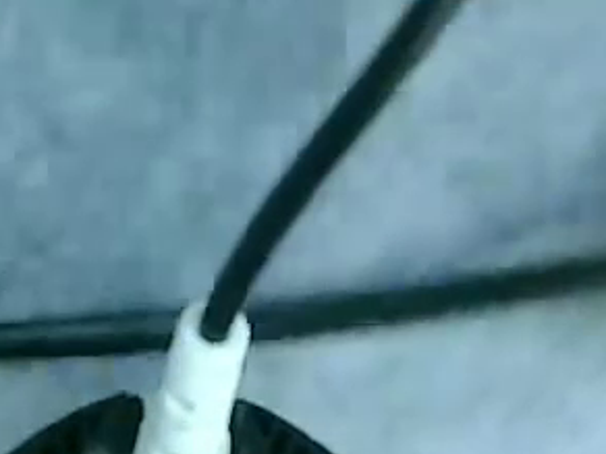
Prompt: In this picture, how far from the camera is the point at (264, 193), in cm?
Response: 11.4 cm

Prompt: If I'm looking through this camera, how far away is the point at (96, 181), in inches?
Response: 4.4 in

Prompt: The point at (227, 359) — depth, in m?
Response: 0.106 m

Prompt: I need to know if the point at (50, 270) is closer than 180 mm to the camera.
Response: yes

